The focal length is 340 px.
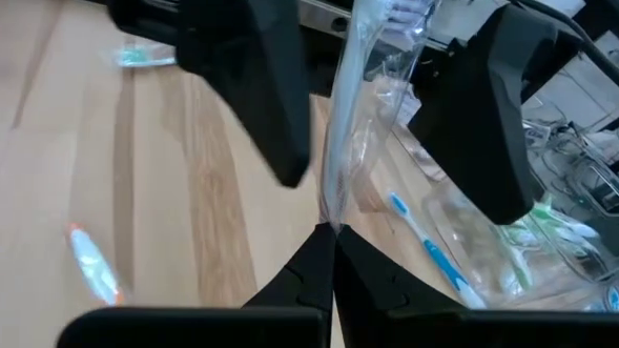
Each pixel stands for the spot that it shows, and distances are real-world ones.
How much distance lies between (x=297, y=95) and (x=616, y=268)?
1.893ft

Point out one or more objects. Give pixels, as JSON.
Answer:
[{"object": "shaft", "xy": [330, 217]}]

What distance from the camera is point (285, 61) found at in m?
0.078

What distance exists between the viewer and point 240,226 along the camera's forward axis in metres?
0.297

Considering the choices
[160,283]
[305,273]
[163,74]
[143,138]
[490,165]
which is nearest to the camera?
[305,273]

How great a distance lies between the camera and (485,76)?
112 mm

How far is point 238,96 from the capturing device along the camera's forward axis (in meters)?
0.095

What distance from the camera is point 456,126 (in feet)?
0.395

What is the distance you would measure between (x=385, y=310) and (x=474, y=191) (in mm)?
63

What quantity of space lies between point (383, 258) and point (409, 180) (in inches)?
14.89

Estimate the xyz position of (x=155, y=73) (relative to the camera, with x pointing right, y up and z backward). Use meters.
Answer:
(-0.167, 0.109, -0.364)

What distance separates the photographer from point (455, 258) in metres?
0.388

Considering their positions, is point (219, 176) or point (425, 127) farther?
point (219, 176)

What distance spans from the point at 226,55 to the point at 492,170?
86mm

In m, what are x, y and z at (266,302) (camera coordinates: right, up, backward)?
(-0.008, -0.023, -0.059)

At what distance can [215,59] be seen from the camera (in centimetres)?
11.2

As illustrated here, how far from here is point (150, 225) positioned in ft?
0.862

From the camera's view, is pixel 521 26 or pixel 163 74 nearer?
pixel 521 26
